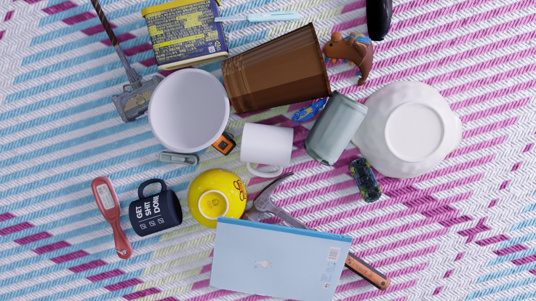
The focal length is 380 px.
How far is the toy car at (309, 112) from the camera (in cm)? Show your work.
Edge pixels: (291, 119), (327, 100)
True size ~ 7.6 cm
Size in the image = sqrt((327 - 291)**2 + (119 - 100)**2) = 41 px
Depth = focal length * true size / size in the image = 380 * 7.6 / 41 = 70.4 cm
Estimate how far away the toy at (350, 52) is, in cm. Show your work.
Edge pixels: (358, 33), (358, 86)
True size ~ 9.8 cm
Size in the image = 86 - 33 = 53 px
Depth = focal length * true size / size in the image = 380 * 9.8 / 53 = 70.3 cm
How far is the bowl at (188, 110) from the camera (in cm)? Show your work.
Edge pixels: (188, 68), (188, 153)
True size ~ 15.0 cm
Size in the image = 153 - 68 = 85 px
Depth = focal length * true size / size in the image = 380 * 15.0 / 85 = 67.1 cm
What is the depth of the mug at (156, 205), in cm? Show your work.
Edge pixels: (128, 215), (178, 200)
True size ~ 10.2 cm
Size in the image = sqrt((178 - 128)**2 + (215 - 200)**2) = 52 px
Depth = focal length * true size / size in the image = 380 * 10.2 / 52 = 74.5 cm
